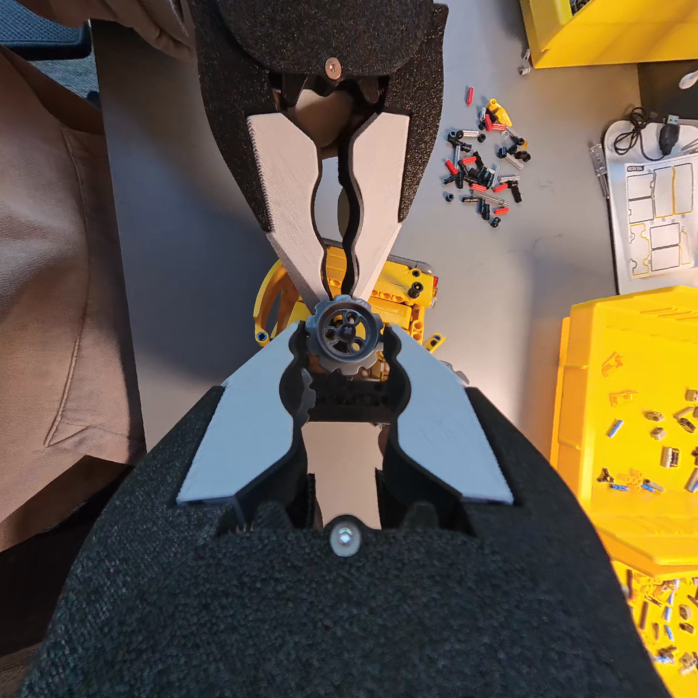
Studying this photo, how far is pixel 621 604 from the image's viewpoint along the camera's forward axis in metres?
0.047

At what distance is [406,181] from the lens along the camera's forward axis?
132 millimetres

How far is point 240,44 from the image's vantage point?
9.9 cm

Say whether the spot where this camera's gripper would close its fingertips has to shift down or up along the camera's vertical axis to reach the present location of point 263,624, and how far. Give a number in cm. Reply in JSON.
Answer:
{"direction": "down", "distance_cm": 5.4}

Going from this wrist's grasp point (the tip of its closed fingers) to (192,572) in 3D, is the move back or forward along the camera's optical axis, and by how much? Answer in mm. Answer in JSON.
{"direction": "back", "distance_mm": 105}

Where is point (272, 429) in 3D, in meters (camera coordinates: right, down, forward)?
(-0.020, 0.021, 0.077)

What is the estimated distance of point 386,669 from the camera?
0.126 feet

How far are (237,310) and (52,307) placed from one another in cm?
12.1

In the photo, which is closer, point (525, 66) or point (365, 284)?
point (365, 284)

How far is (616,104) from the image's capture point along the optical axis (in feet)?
1.143

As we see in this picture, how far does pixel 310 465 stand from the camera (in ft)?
0.882

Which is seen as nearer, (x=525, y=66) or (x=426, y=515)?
(x=426, y=515)

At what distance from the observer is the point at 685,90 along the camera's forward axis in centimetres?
37.1

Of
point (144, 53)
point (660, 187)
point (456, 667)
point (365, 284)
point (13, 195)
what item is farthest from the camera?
point (660, 187)

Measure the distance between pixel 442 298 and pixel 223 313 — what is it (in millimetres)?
210

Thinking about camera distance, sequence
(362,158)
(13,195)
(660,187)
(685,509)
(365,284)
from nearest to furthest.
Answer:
(362,158) → (365,284) → (13,195) → (685,509) → (660,187)

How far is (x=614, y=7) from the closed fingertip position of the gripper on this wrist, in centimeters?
39.1

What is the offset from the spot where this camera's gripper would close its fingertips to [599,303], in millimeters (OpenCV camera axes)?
(233, -28, 120)

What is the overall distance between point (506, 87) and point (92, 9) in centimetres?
37.0

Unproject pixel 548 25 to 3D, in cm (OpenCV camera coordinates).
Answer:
(19.3, -31.3, 28.3)

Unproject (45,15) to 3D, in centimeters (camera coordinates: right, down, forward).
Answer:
(-21.7, -23.8, 20.9)

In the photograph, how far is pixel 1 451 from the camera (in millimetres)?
192

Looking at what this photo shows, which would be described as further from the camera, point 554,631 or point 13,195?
point 13,195

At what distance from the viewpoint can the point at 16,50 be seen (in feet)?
0.929

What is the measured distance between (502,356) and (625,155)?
0.284 meters

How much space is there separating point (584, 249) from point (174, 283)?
0.431m

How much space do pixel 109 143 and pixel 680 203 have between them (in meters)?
0.592
